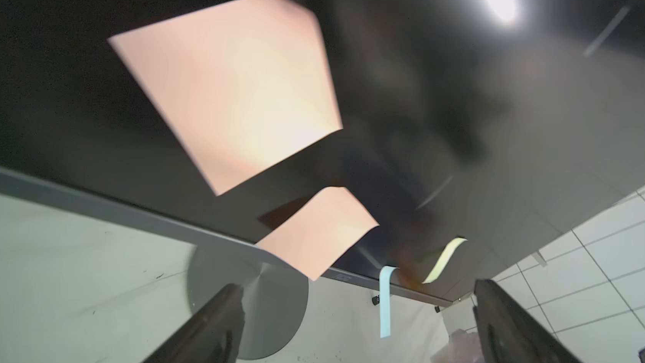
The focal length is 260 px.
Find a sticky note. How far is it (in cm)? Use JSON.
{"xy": [333, 220], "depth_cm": 21.4}
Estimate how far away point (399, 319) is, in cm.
63.6
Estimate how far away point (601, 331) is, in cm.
57.6
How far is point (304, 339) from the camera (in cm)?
42.0
